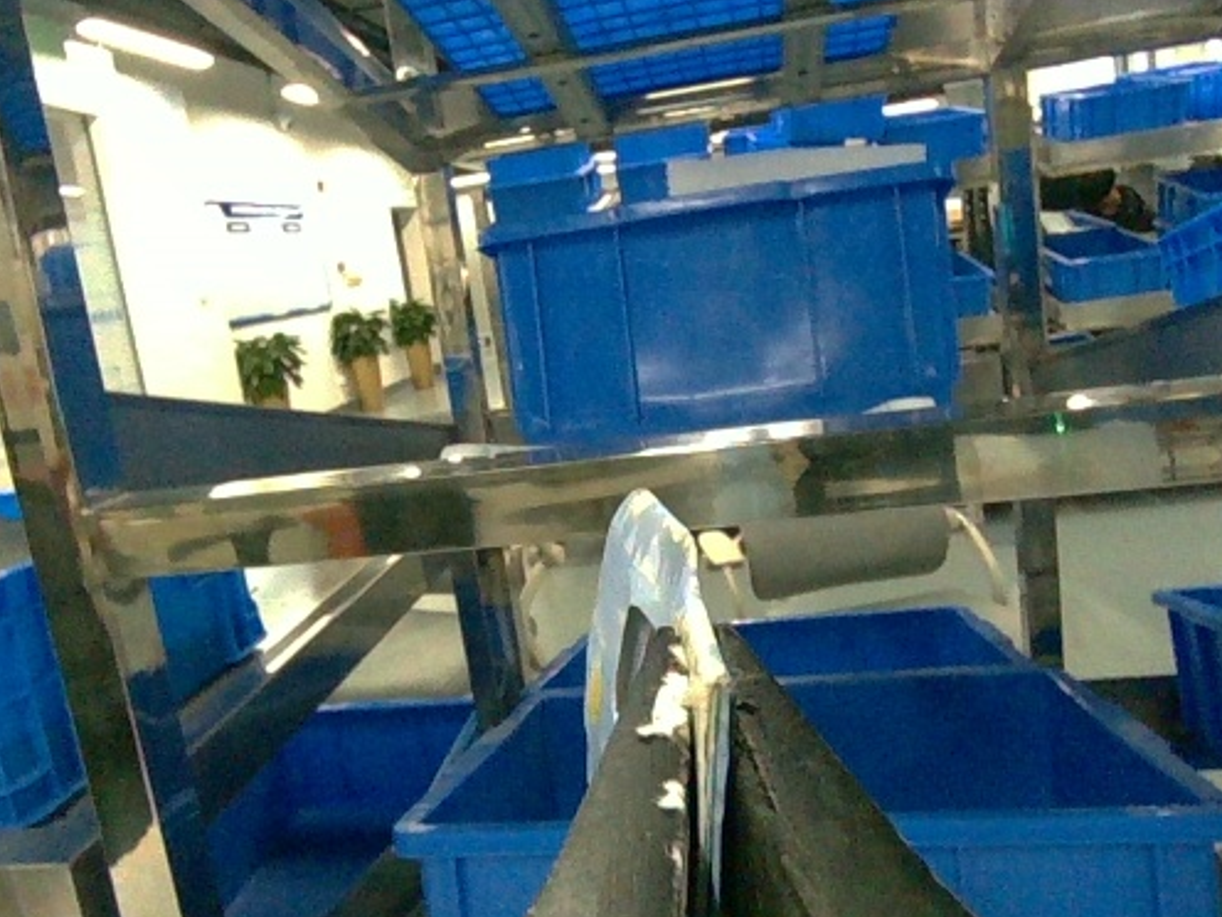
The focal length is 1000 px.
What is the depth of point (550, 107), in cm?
109.4
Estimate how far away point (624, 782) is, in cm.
7.5
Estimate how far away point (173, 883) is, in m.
0.553
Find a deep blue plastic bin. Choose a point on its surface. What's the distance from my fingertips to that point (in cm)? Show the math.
Where the fingertips would meet: at (693, 665), depth ~ 10.0 cm
Deep blue plastic bin: at (772, 301), depth ~ 73.2 cm
Forward = object depth - fingertip depth = 73.2 - 10.0 = 63.2 cm
Right of the fingertips ~ 11.3 cm
Down from the fingertips ~ -12.5 cm
Distance = sqrt(forward**2 + right**2 + down**2) = sqrt(63.2**2 + 11.3**2 + (-12.5)**2) = 65.4 cm
